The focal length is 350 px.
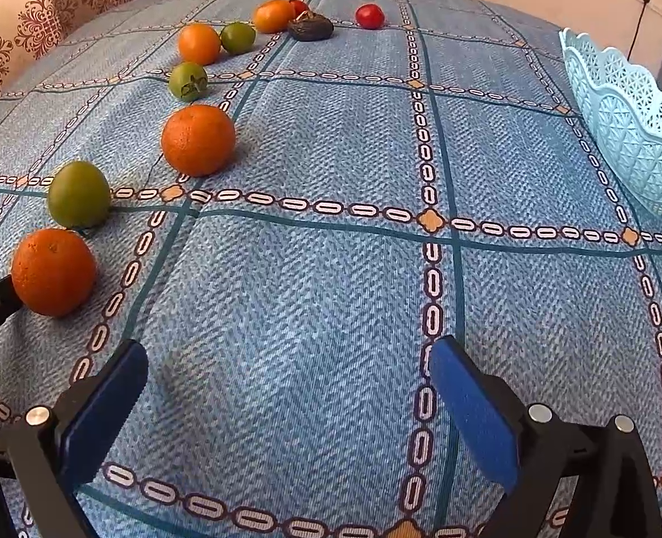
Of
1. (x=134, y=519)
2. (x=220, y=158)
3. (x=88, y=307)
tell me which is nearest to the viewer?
(x=134, y=519)

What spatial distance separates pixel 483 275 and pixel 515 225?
0.128 feet

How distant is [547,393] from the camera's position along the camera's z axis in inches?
4.33

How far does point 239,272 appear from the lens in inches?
5.33

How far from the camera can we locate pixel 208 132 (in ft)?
0.484

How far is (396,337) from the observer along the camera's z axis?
124 mm

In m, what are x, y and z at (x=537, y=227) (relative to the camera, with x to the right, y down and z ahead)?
(0.105, -0.018, 0.153)

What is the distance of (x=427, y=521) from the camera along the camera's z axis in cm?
8.7

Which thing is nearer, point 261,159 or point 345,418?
point 345,418

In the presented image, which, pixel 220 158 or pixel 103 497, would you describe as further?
pixel 220 158

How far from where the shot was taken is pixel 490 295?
0.134 metres

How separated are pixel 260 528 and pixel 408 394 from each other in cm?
6.6

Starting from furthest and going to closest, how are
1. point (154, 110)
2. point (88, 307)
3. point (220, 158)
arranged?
point (154, 110) → point (220, 158) → point (88, 307)

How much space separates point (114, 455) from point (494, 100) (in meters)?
0.298

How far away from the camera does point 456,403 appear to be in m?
0.093

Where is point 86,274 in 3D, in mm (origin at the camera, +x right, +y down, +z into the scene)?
(-98, 4, 116)

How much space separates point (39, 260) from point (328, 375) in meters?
0.119

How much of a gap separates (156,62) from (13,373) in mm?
268

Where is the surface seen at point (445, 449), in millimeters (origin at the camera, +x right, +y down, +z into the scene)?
(40, 60, 101)

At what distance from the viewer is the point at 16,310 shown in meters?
0.110

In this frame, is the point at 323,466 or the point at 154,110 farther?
the point at 154,110

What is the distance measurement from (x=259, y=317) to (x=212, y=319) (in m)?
0.018

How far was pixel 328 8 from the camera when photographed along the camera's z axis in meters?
0.311
